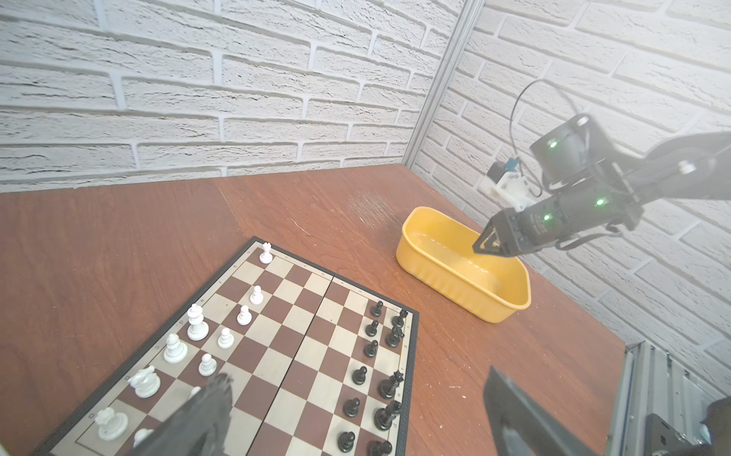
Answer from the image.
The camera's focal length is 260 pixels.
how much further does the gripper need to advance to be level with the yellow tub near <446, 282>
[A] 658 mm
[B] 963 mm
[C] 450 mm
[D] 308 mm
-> D
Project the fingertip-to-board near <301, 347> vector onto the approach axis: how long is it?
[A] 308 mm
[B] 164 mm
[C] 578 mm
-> B
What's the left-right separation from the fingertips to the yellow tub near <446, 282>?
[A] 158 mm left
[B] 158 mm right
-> B
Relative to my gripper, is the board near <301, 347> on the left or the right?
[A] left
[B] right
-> A
